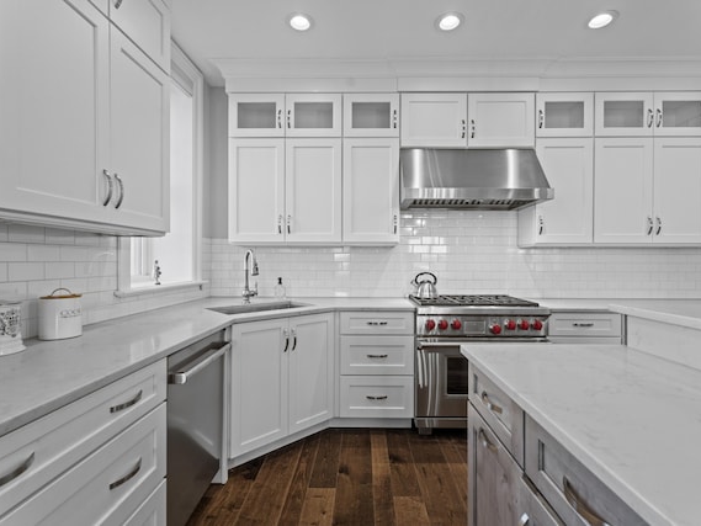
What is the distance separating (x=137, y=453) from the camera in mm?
1327

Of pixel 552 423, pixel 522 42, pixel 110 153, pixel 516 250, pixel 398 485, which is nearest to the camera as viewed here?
pixel 552 423

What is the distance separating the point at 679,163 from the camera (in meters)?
3.13

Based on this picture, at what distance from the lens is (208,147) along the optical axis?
11.4 ft

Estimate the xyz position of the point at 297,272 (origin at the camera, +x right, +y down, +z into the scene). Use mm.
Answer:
(-472, 88, 3526)

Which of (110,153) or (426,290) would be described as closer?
(110,153)

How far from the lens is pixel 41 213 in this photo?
1306mm

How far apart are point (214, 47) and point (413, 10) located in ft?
4.83

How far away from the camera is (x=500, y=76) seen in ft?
10.3

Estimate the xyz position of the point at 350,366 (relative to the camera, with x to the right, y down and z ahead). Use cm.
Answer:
(0, 78, 294)

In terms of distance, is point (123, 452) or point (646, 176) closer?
point (123, 452)

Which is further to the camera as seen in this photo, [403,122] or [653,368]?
[403,122]

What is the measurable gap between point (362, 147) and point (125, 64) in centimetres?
182

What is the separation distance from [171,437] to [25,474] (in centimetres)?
76

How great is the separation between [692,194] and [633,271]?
76 cm

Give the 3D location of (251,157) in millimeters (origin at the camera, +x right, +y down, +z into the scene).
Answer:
(-797, -861, 3202)

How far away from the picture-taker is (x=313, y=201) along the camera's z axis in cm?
320

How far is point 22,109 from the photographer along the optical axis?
1229 millimetres

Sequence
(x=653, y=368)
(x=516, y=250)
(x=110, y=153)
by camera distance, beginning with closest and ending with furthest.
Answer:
(x=653, y=368)
(x=110, y=153)
(x=516, y=250)

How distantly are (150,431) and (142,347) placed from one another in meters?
0.31

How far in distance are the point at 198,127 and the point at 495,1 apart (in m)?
2.38

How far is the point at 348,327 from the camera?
2.94 m

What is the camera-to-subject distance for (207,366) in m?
1.96
